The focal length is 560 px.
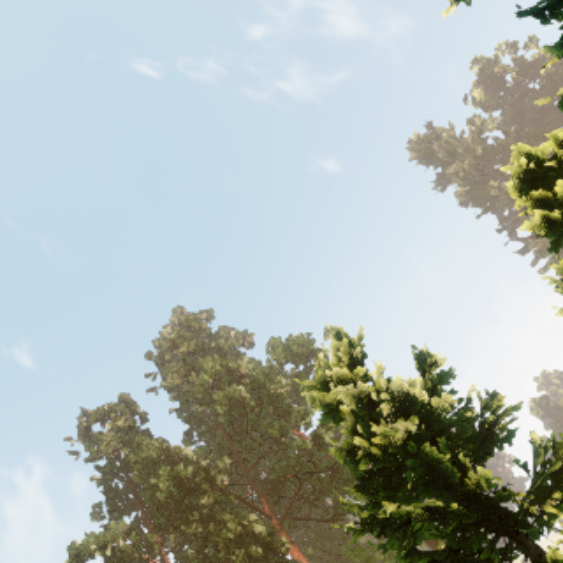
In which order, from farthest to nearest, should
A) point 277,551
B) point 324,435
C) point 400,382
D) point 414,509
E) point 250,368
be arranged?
point 250,368, point 324,435, point 277,551, point 400,382, point 414,509

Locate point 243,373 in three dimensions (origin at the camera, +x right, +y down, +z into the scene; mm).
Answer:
(-3112, 7561, 43963)

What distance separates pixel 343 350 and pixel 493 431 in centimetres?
390

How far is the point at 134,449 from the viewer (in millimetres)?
41163

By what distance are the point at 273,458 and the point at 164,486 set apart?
14.3m

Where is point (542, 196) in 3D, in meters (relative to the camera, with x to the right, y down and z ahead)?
(4.37, -1.32, 10.47)

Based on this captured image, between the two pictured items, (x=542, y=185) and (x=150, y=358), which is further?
(x=150, y=358)

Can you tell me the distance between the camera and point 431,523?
398 inches

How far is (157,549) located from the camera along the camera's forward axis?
3195cm

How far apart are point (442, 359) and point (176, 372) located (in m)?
39.1

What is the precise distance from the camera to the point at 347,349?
14.3 meters

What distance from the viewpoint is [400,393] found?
11624mm

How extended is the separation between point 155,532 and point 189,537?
2.63 metres

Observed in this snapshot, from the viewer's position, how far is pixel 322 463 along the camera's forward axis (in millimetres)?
41854

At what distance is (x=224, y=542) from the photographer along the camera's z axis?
30253mm

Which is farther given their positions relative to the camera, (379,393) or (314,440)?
(314,440)

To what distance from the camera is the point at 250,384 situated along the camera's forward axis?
43.2 m

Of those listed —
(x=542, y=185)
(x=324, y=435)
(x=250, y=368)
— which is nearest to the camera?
(x=542, y=185)

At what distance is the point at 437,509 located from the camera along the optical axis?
10172 mm

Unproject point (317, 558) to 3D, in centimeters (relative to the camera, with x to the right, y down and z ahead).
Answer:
(343, 2653, 5064)

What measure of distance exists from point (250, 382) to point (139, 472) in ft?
36.0

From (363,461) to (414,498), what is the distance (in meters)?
2.68
